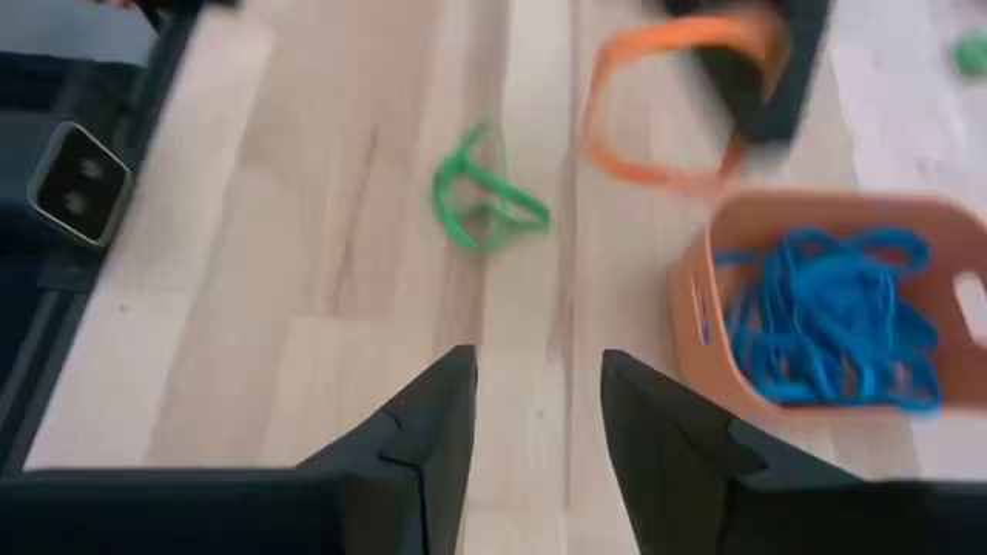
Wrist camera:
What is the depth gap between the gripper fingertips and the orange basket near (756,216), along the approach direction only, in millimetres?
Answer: 147 millimetres
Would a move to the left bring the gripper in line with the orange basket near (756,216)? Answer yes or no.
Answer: No
